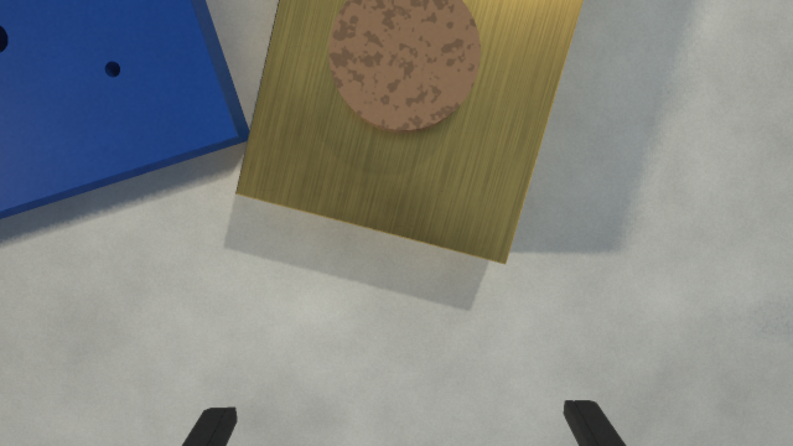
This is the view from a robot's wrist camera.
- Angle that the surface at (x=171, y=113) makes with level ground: 0 deg
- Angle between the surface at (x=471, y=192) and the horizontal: 0 deg
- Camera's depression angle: 83 deg
